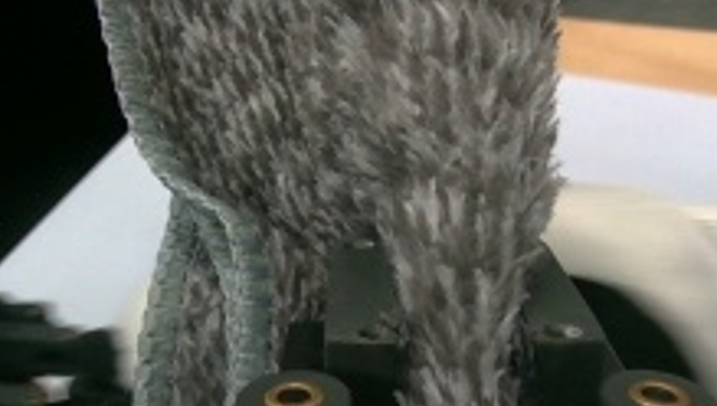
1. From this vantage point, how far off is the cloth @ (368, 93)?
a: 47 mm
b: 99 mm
b
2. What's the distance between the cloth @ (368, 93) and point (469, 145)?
17 mm
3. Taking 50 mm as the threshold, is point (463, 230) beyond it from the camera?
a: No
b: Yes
b
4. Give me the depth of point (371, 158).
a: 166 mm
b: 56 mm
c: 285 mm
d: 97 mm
d
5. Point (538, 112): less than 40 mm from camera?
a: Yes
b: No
b
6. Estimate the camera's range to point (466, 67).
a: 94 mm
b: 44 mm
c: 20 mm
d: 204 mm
a
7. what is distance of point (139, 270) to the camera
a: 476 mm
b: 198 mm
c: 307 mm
a
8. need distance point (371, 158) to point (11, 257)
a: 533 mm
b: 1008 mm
a
